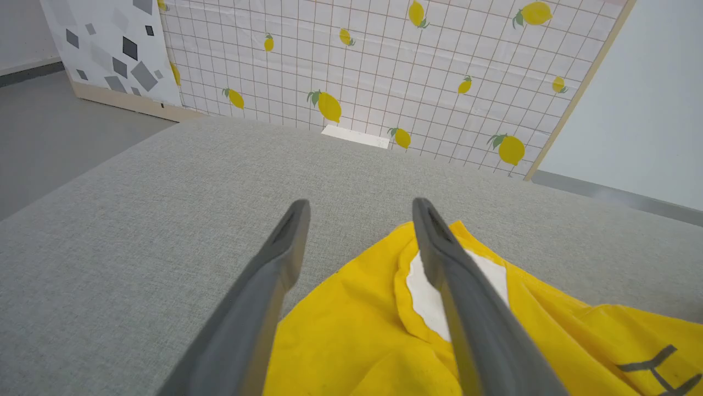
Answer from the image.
### Is the yellow cloth located at (357, 330) nearer the camera than the lemon-printed grid panel located at (384, 66), or is it the reverse?
the yellow cloth

### Tell me which of the spot at (606, 373) and the spot at (185, 56) sits nearer to the lens.
the spot at (606, 373)

### Let me know the depth of the spot at (262, 137). Report lengths in cm.
approx. 37 cm

### How far away does the spot at (546, 178) sit from the point where this was shot (cm)?
approx. 106 cm

### Which is further off, the spot at (324, 307) or the spot at (474, 193)?
the spot at (474, 193)

